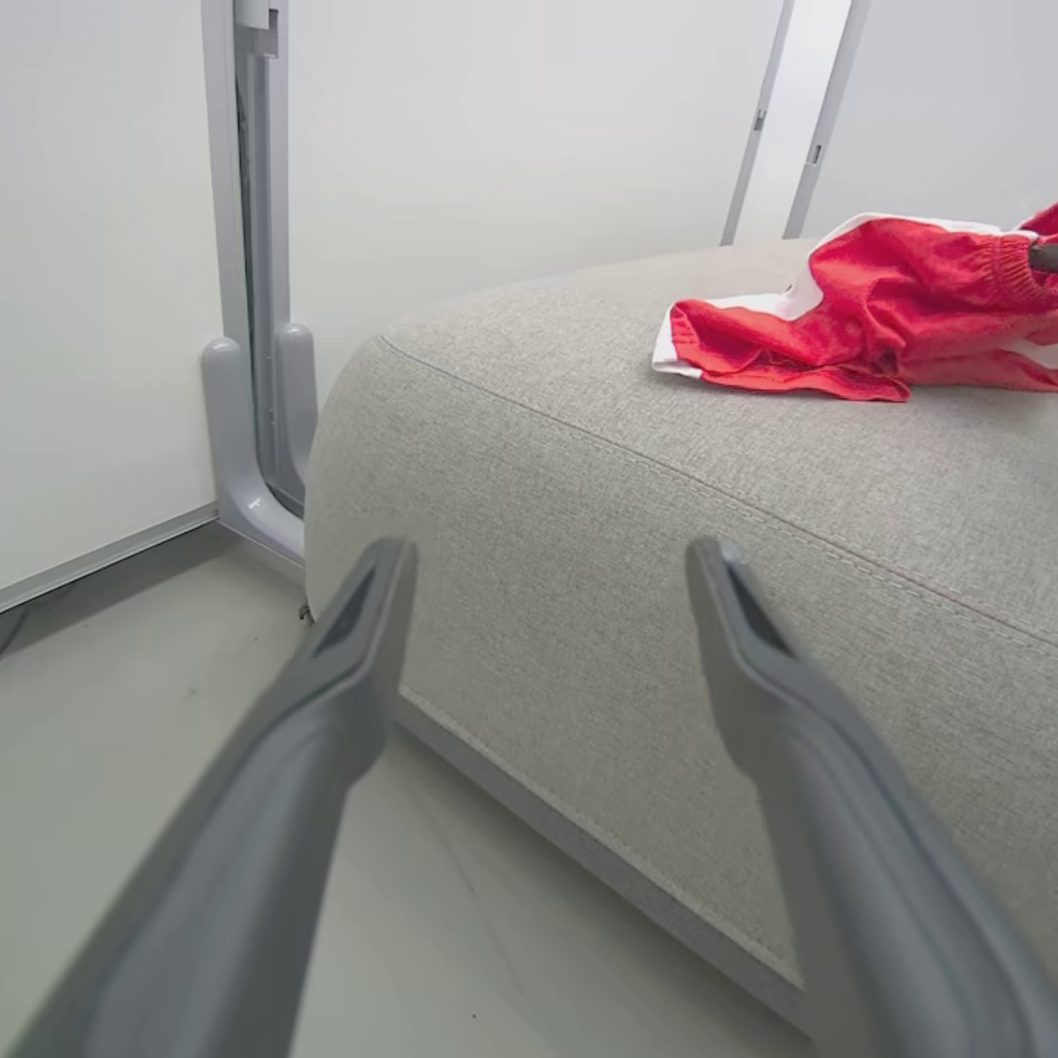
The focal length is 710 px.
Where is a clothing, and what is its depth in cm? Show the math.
Position in the image: (919, 306)
Edges: (896, 217), (923, 383)
Span in pixels = √((923 - 896)² + (383 - 217)²) = 168 px
True span ≈ 8.8 cm
Distance = focal length × true span / span in pixels = 710 × 8.8 / 168 = 37.2 cm
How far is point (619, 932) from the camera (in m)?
0.48
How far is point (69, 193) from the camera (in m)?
0.48
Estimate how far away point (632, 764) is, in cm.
36.3
